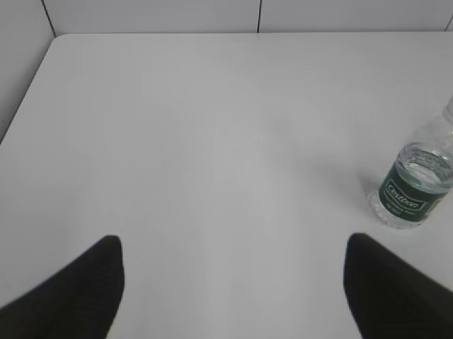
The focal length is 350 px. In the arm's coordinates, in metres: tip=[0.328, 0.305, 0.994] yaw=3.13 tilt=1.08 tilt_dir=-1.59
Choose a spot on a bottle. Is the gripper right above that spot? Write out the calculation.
Bottle: at (415, 186)
Spot straight below the gripper: below the image
Error right in the image ≈ 0.188 m
Error up in the image ≈ 0.160 m
Image right, in the arm's axes = (cos(yaw), sin(yaw)) = (cos(3.13), sin(3.13)) = (-1.000, 0.012)
Image up, in the arm's axes = (-sin(yaw), cos(yaw)) = (-0.012, -1.000)
Move = error right · image right + error up · image up = 0.188 · (-1.000, 0.012) + 0.160 · (-0.012, -1.000) = (-0.190, -0.158) m
Goal = tip + move = (0.328, 0.305) + (-0.190, -0.158) = (0.138, 0.147) m
Distance to move = √((-0.190)² + (-0.158)²) = 0.247 m
Lined up (within 0.02 m)? 0.247 ≥ 0.02, so no
